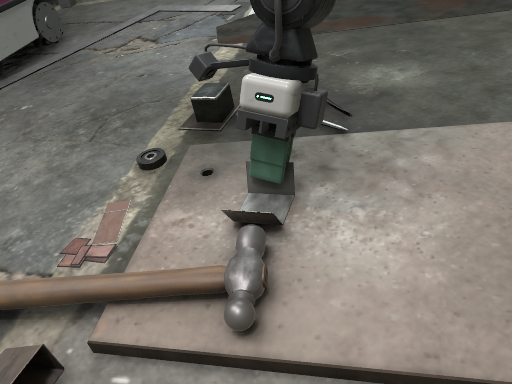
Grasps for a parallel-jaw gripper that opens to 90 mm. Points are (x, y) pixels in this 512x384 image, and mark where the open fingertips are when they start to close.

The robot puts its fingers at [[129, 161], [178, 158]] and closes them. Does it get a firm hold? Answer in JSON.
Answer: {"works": true}

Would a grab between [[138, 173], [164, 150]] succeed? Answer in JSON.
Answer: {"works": true}

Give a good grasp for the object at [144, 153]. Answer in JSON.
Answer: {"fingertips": [[131, 169], [174, 154]]}

